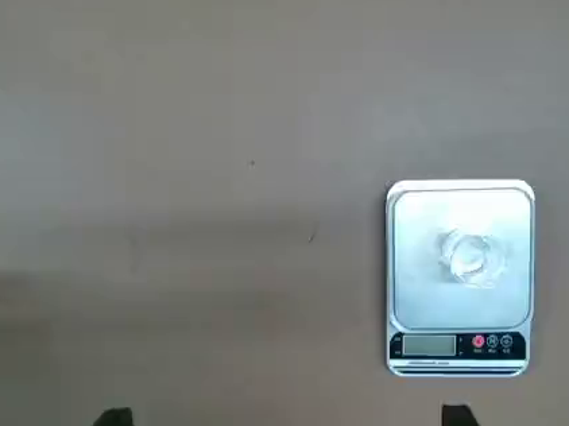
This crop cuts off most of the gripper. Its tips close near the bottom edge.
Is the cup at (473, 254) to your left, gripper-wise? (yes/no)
no
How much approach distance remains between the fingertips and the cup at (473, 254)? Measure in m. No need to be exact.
Looks like 0.36 metres.
